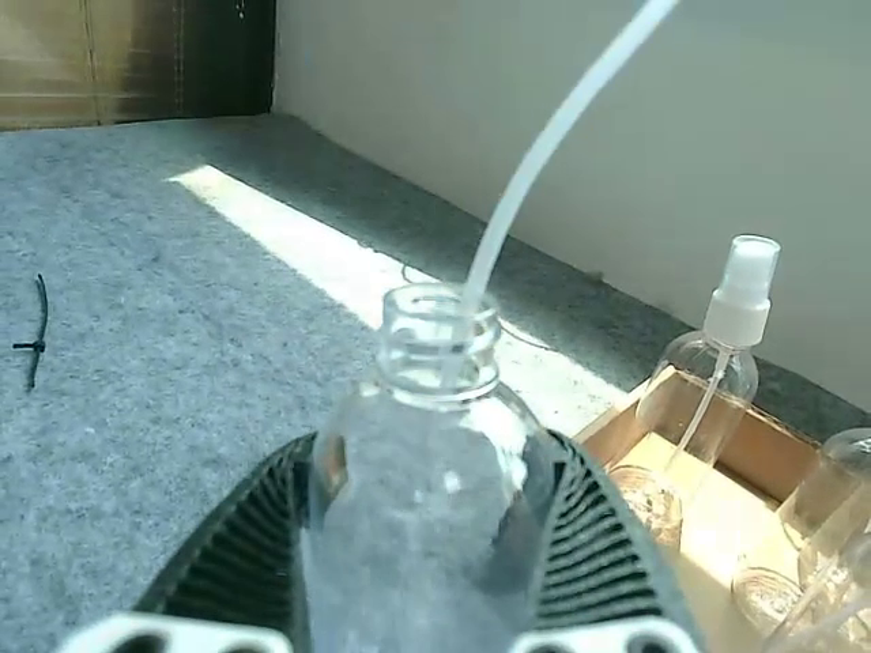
<question>After turning the picture upside down, would the bottle at column 430, row 476 end up nearer the bottom edge than the white cap at column 736, row 319?</question>
<answer>no</answer>
<question>Adding atmospheric haze in post, where far objects fade toward gray, which of the bottle at column 430, row 476 or the white cap at column 736, row 319 would keep more of its original color?</question>
<answer>the bottle</answer>
<question>The bottle at column 430, row 476 is not as close as the white cap at column 736, row 319 to which side edge of the photo, right or left?</question>
<answer>right</answer>
<question>Would pushing the bottle at column 430, row 476 toward the white cap at column 736, row 319 send it rightward in this image?</question>
<answer>yes</answer>
<question>If the camera had to dodge the box at column 766, row 459, which way should it dodge, right or left?</question>
<answer>left</answer>
